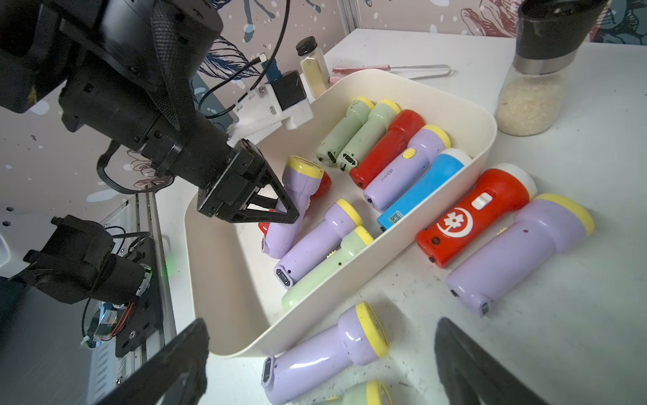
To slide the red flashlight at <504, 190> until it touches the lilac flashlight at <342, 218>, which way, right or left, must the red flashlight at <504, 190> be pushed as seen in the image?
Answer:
Left.
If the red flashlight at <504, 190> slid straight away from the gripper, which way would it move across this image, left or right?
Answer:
Right.
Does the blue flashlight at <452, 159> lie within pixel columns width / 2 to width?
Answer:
Yes.
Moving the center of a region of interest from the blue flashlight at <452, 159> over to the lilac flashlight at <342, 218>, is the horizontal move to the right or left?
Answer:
Left.
